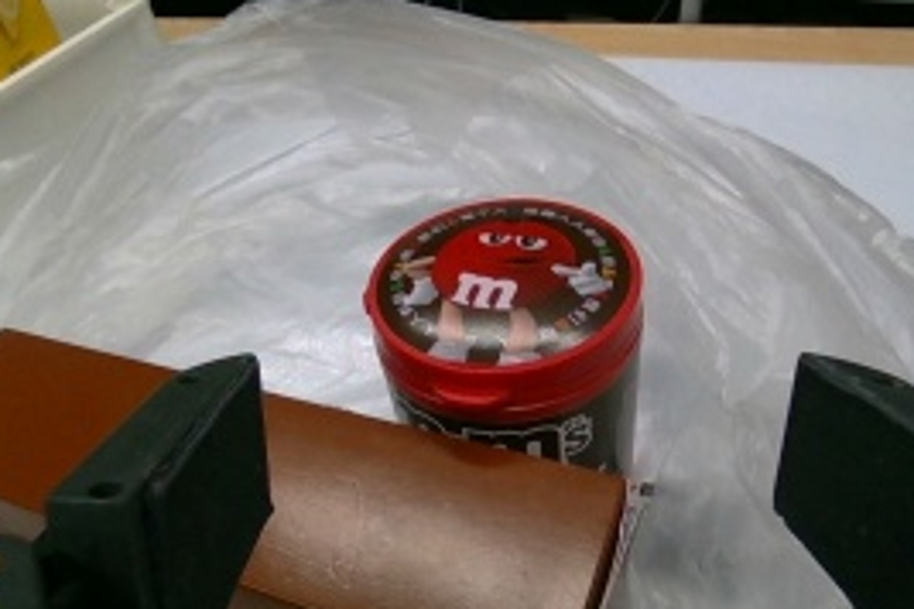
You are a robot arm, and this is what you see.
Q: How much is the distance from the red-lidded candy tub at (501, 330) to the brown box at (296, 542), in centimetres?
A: Close to 6.1 centimetres.
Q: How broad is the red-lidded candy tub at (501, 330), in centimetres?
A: 6.3 centimetres, roughly.
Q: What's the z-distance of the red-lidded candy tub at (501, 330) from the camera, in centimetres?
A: Its depth is about 15.9 centimetres.
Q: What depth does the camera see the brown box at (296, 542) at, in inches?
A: 6.0 inches.
